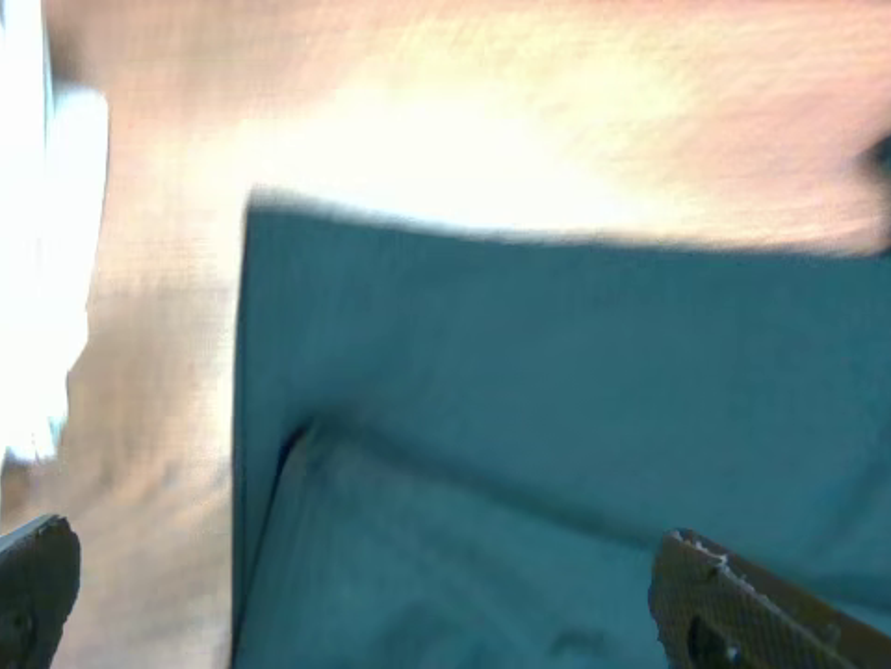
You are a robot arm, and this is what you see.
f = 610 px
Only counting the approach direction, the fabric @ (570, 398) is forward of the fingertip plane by 20.7cm.
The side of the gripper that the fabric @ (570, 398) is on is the right.
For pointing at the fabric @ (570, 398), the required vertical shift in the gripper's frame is down.
